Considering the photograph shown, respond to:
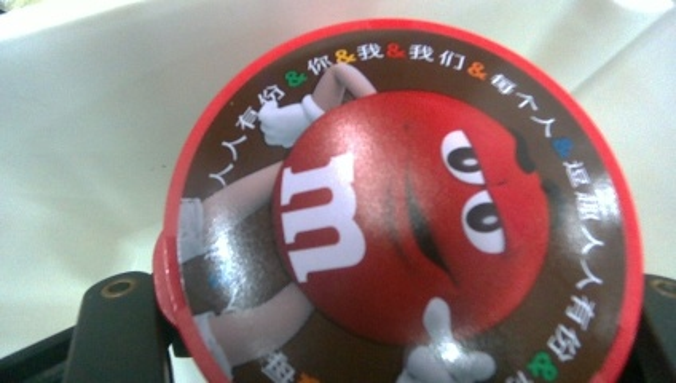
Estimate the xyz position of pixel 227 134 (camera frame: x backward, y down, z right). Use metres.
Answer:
(-0.046, -0.007, -0.015)

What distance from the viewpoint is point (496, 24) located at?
0.09 m

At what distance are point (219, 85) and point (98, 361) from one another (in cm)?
5.3

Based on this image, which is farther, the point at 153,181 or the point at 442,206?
the point at 153,181

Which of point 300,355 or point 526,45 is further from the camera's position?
point 526,45

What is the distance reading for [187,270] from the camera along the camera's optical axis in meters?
0.04

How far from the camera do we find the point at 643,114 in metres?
0.09

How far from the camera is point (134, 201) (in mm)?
99

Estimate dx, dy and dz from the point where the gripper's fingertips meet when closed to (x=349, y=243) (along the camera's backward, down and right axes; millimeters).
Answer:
(72, 0, -7)

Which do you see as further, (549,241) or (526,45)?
(526,45)

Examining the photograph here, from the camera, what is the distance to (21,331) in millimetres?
88

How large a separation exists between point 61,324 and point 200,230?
8.3cm

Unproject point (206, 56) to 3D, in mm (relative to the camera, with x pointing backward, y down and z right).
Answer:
(-64, -25, -24)

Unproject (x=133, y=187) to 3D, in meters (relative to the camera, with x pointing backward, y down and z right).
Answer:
(-0.092, -0.001, -0.055)

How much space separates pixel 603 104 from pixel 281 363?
0.12 m

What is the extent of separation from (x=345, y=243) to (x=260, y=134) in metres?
0.02

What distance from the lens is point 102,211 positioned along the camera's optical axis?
3.83 inches

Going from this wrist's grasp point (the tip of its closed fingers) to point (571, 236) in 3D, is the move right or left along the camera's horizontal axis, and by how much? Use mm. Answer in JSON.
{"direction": "right", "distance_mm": 20}

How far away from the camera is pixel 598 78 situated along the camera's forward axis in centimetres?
10.2

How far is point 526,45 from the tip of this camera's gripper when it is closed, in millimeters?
68

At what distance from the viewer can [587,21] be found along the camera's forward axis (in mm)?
90

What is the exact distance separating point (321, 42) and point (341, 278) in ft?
0.11

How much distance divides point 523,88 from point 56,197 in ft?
0.34

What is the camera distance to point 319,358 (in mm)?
38
